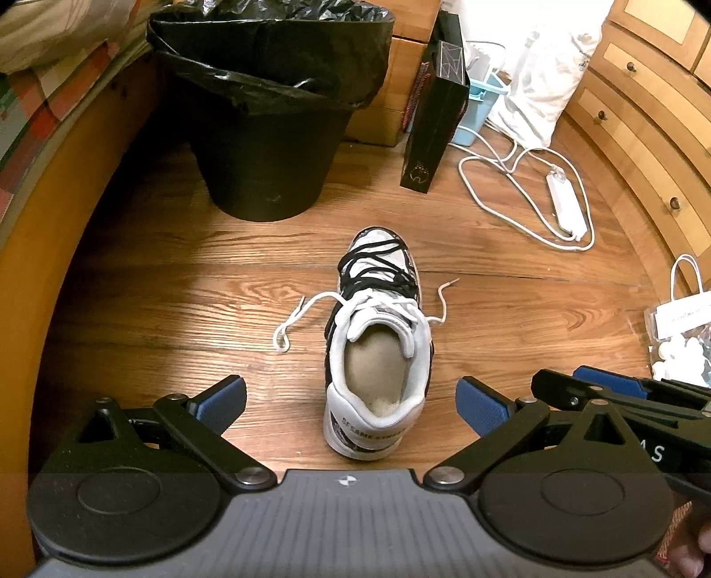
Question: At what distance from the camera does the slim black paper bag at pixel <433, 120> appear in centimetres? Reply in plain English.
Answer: Roughly 44.0 centimetres from the viewpoint.

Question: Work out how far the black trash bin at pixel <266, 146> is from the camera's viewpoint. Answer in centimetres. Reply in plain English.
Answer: 33.4 centimetres.

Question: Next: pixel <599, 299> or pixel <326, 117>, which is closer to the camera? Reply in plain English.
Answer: Pretty sure it's pixel <326, 117>.

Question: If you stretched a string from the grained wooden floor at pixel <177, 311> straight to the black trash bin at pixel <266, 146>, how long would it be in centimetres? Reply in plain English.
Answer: About 22.2 centimetres, straight-line.

